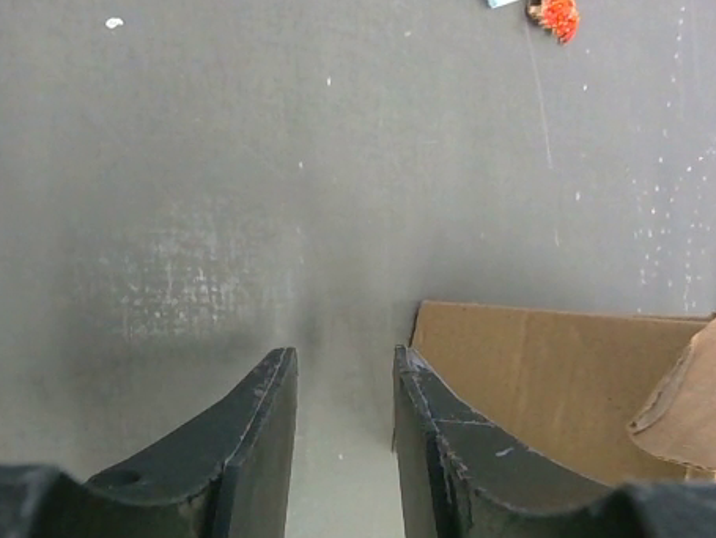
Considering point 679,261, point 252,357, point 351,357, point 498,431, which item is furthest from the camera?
point 679,261

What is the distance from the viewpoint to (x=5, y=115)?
13.0 cm

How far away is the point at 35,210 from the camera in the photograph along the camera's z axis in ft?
0.437

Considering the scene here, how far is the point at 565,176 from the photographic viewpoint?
0.852 feet

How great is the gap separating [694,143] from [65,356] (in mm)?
329

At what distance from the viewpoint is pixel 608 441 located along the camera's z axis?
0.142 metres

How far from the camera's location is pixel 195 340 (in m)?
0.156

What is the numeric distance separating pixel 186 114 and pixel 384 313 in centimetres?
8.5

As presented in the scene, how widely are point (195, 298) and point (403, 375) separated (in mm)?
62

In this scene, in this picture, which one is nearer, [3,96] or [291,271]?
[3,96]

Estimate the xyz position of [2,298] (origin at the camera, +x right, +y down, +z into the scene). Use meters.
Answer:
(-0.076, 0.006, 0.129)

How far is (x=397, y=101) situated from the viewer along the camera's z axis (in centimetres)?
20.1

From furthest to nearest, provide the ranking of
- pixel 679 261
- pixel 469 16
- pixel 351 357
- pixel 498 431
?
pixel 679 261, pixel 469 16, pixel 351 357, pixel 498 431

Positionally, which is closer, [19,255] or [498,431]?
[498,431]

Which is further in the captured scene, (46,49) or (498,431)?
(46,49)

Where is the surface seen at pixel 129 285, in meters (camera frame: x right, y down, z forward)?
(-0.055, 0.004, 0.146)

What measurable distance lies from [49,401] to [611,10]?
0.919 ft

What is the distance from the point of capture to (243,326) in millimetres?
165

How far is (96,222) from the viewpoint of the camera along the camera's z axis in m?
0.141

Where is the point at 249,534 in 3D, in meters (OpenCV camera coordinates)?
(-0.014, 0.033, 0.076)

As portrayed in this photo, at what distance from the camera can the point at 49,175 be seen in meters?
0.135

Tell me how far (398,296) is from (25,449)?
0.115 m

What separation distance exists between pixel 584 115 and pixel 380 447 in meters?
0.170
